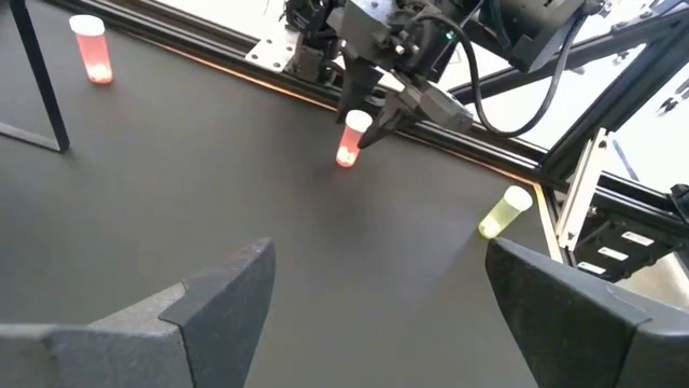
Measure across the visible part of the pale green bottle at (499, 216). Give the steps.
True size ≈ 6.7 cm
Endpoints: (481, 235), (525, 191)
Apparent size = √((525 - 481)² + (235 - 191)²) = 62 px
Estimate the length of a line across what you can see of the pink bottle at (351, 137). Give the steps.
True size ≈ 6.5 cm
Endpoints: (340, 165), (362, 111)
Apparent size = √((362 - 340)² + (165 - 111)²) = 58 px
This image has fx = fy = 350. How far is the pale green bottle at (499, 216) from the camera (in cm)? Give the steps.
Distance = focal length × true size / apparent size = 350 × 6.7 / 62 = 37.8 cm
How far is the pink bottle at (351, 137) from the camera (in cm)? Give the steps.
Distance = focal length × true size / apparent size = 350 × 6.5 / 58 = 39.2 cm
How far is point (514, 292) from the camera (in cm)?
9.0
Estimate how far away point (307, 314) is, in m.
0.275
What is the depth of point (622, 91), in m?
0.387
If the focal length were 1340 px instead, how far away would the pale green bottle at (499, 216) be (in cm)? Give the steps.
Distance = focal length × true size / apparent size = 1340 × 6.7 / 62 = 144.8 cm
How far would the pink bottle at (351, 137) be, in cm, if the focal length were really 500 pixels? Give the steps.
Distance = focal length × true size / apparent size = 500 × 6.5 / 58 = 56.0 cm
